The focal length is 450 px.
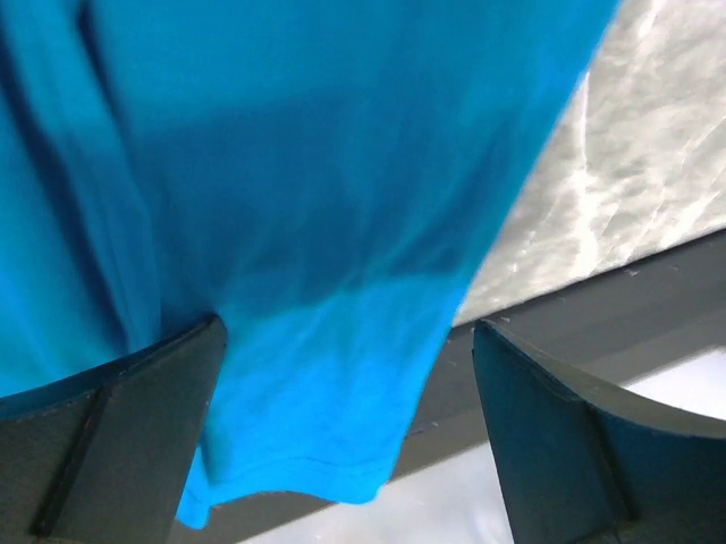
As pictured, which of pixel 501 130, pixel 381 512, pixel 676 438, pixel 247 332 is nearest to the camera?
pixel 676 438

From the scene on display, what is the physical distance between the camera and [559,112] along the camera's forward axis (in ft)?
0.43

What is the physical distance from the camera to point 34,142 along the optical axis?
0.310ft

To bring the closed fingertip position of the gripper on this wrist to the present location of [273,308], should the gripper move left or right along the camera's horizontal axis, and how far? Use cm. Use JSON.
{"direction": "left", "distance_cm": 2.3}

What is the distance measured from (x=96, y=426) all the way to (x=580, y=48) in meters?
0.15

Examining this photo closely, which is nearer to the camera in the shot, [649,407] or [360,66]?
[649,407]

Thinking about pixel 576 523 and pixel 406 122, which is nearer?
pixel 576 523

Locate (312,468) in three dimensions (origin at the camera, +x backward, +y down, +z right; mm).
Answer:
(-215, 94, -24)

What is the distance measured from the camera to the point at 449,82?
0.381 ft

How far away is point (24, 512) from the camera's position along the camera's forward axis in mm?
67

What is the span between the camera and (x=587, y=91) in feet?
0.44

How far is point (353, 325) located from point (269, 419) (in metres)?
0.06

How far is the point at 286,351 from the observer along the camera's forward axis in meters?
0.17

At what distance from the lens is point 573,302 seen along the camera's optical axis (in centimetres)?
20.5

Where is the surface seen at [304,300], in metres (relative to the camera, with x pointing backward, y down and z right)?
(-0.151, 0.009, -0.019)

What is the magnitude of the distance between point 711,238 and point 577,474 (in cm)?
19.2

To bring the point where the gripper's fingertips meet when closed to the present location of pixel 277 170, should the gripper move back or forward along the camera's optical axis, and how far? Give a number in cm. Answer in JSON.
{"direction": "back", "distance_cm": 3.1}

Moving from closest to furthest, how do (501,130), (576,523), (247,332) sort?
(576,523), (501,130), (247,332)

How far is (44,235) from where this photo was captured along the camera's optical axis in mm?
109

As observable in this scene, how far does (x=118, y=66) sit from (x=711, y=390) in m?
0.45

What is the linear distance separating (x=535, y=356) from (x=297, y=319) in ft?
0.27

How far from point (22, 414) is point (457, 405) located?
200 mm

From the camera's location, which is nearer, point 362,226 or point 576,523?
point 576,523

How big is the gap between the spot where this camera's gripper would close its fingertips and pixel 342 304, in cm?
1.1

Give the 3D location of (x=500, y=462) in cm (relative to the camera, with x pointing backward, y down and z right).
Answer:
(-11.8, 5.0, 3.7)

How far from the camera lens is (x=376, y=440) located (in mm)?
213

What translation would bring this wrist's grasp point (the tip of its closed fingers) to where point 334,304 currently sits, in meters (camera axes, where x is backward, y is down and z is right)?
(-0.007, -0.007, -0.004)
